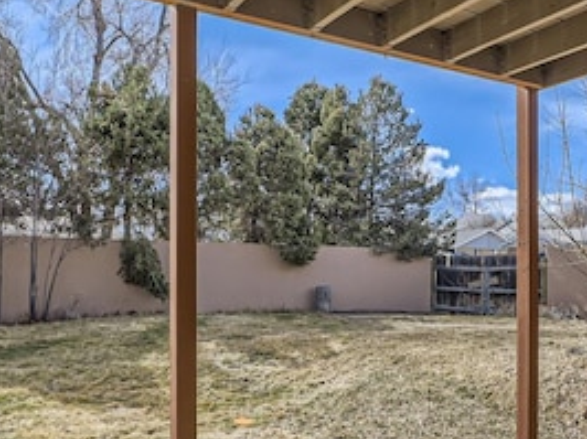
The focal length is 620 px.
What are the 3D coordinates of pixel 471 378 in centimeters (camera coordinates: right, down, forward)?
(161, 146, 564)

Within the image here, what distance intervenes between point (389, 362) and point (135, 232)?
5.36 metres

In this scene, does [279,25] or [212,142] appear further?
[212,142]

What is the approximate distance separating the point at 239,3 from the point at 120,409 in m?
3.89

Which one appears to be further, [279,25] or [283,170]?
[283,170]

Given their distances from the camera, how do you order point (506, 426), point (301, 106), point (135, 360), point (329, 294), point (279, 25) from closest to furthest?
point (279, 25), point (506, 426), point (135, 360), point (329, 294), point (301, 106)

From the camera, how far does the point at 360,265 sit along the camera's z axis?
13229 millimetres

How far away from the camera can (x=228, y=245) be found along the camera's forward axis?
37.3 ft

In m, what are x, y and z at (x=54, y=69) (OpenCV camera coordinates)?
(-4.02, -2.47, 10.55)

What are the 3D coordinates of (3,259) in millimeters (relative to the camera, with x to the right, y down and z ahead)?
(-4213, 599, 8920)

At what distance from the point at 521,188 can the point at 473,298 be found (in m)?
10.9

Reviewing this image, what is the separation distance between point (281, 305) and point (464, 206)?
21.8 feet

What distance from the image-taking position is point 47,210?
9.61 metres

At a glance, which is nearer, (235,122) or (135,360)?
(135,360)

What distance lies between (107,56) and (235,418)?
841 cm

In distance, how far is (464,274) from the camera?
44.4 feet

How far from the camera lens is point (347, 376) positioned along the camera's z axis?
6.06 meters

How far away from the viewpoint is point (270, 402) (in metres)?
5.37

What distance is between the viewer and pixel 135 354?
6764 millimetres

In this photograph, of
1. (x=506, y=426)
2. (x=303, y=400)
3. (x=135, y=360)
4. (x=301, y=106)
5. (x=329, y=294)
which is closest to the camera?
(x=506, y=426)

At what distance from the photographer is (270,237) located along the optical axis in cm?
1217

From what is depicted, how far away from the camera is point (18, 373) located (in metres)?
5.86

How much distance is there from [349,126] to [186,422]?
14093mm
